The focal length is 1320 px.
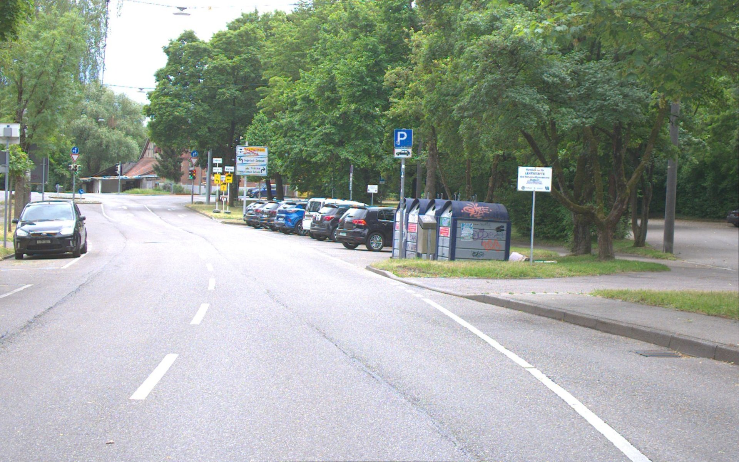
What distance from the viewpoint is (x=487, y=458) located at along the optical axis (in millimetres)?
8130

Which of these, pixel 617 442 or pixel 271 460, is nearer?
pixel 271 460

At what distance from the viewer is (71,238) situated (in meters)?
35.6

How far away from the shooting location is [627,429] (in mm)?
9030

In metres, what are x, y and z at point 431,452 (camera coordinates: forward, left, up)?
(8.24, -0.40, -1.40)

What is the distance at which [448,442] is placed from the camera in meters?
8.66

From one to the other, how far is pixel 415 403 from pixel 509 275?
16266 mm

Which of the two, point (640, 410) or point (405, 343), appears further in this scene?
point (405, 343)

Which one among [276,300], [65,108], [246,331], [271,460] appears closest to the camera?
[271,460]

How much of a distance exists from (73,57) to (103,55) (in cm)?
834

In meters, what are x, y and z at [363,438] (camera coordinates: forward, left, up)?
(8.72, 0.02, -1.39)

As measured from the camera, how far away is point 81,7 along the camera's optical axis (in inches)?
2391

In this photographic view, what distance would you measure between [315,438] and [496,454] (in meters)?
1.26

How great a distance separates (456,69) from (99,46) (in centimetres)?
2858

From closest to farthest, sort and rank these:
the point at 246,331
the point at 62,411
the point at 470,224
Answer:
the point at 62,411 < the point at 246,331 < the point at 470,224

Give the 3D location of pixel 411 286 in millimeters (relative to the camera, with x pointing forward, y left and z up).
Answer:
(23705, -803, -1074)

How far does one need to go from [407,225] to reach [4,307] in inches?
694

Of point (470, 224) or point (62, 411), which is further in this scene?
point (470, 224)

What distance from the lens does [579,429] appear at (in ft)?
29.8

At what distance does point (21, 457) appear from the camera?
26.1 ft

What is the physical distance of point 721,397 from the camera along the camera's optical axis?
1060 cm

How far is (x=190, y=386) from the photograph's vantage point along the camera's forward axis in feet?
35.8

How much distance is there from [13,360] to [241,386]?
2.91 meters
